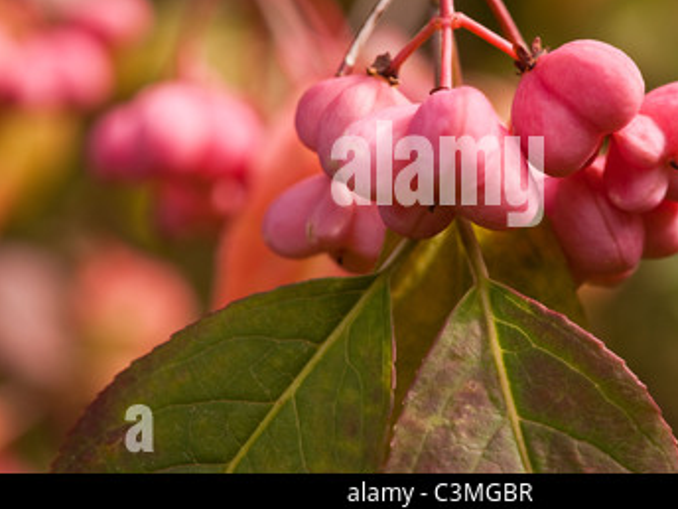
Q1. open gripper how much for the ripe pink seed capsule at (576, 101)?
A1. 1 cm.

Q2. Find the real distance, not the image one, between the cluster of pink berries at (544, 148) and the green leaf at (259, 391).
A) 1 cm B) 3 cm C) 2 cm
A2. B

